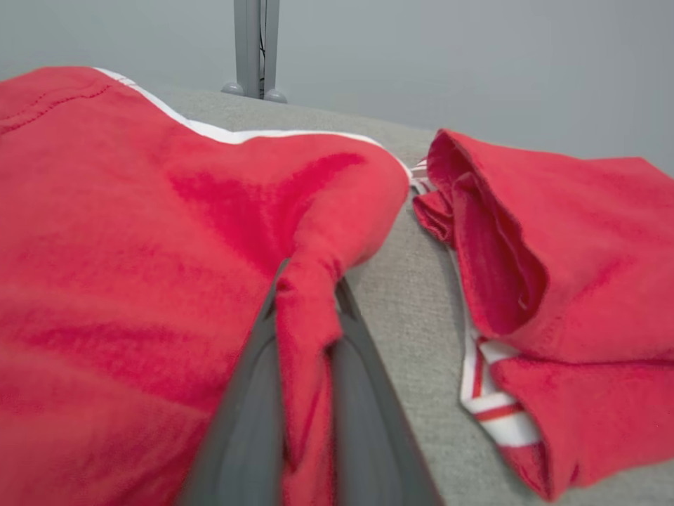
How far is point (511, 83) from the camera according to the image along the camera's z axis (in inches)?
19.54

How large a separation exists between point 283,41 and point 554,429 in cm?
54.0

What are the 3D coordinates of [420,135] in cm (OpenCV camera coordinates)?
(6.7, -9.4, 27.8)

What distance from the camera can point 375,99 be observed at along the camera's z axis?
53.3 cm

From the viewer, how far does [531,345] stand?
0.117 meters

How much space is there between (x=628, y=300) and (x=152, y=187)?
19.9cm

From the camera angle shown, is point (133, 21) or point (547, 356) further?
point (133, 21)

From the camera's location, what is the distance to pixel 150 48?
50.3 cm

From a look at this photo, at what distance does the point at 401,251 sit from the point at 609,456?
4.08 inches

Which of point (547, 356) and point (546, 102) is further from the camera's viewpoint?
point (546, 102)

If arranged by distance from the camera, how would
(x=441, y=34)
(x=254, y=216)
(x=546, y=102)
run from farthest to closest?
(x=546, y=102) > (x=441, y=34) > (x=254, y=216)

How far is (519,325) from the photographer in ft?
0.393

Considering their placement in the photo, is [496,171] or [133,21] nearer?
[496,171]

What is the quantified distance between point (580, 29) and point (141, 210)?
56.6 centimetres

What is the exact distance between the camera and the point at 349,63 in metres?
0.498

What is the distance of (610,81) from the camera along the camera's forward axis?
1.580 feet

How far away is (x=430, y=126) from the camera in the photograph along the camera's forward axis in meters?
0.553

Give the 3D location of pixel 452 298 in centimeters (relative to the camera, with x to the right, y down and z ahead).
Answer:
(5.0, 2.0, 15.4)

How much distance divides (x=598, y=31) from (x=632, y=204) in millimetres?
406

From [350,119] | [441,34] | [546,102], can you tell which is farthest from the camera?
[546,102]

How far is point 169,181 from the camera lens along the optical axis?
5.83 inches

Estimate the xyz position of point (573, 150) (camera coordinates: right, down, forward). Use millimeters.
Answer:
(376, -164, 558)

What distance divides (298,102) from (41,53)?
1.439 feet
